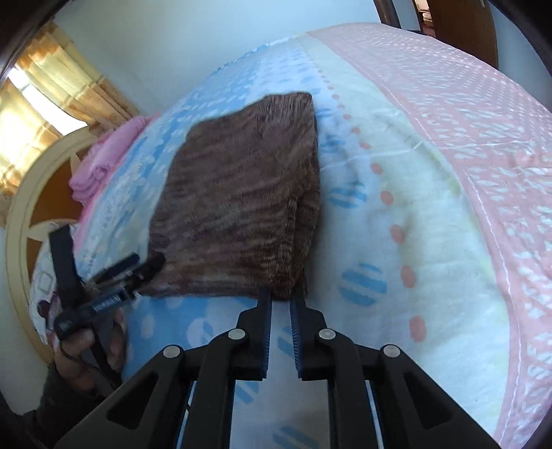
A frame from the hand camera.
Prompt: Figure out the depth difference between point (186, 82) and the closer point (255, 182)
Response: About 1.460 m.

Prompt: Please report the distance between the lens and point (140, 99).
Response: About 1.475 m.

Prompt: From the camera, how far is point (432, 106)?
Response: About 0.161 m.

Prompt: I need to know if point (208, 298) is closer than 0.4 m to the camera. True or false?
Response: True.

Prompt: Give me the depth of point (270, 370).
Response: About 0.117 m.

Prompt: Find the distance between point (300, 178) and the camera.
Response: About 0.155 m.

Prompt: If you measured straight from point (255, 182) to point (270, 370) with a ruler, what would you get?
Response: About 0.145 m.

